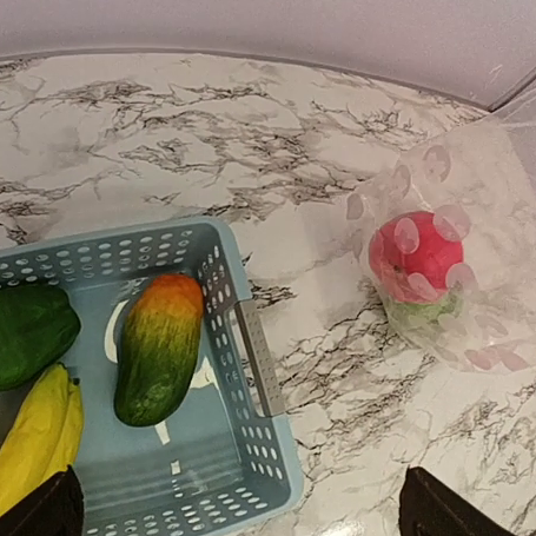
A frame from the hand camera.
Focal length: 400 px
Would the basket at (174, 485) be on the left or right hand side of a person facing the camera head-on?
Right
If the banana at (14, 474) is the target, is a leftward correction in the camera view the wrong move?
No
